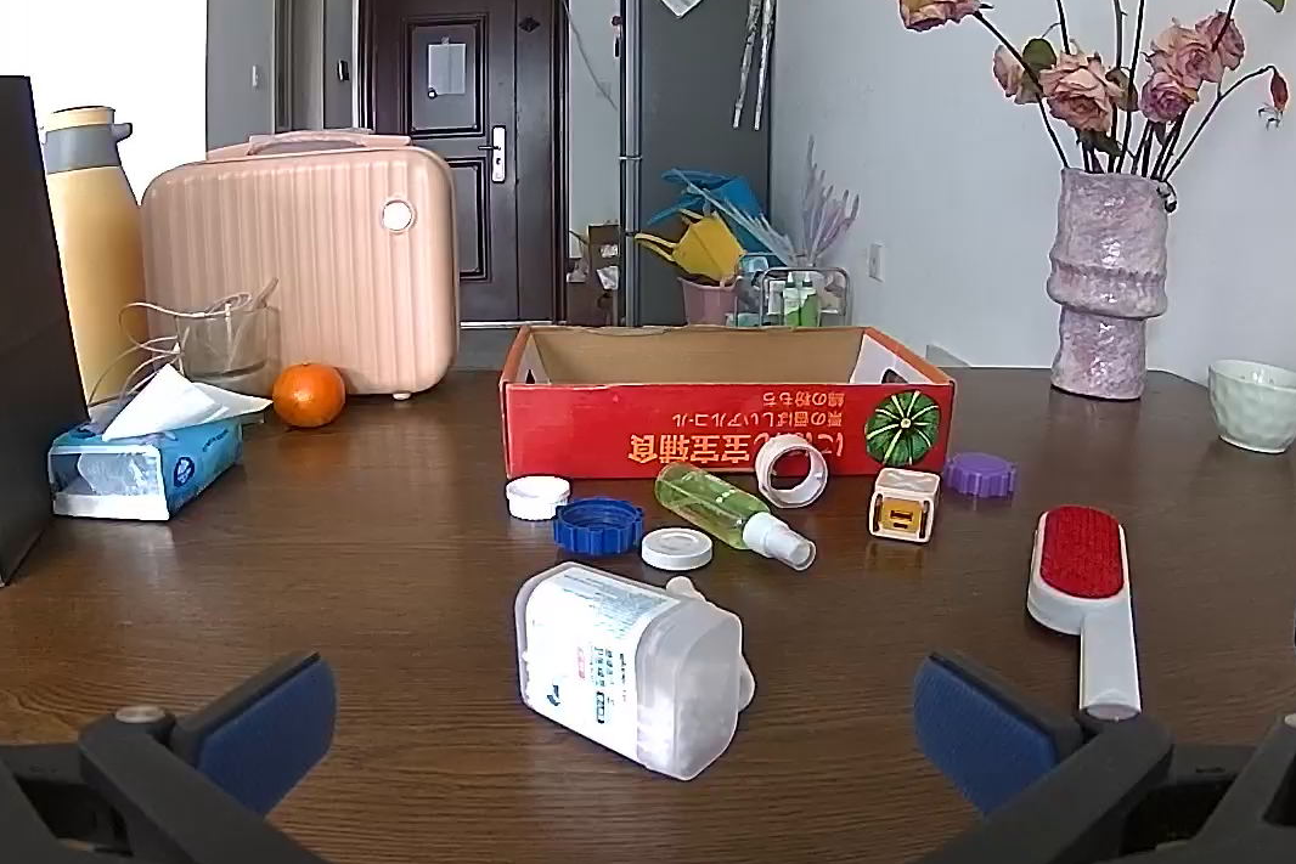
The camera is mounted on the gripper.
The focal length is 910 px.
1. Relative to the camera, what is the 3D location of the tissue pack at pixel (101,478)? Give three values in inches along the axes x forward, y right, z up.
[21.7, -14.2, -1.1]
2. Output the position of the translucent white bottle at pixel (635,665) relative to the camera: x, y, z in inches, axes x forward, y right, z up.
[12.6, 0.1, -3.2]
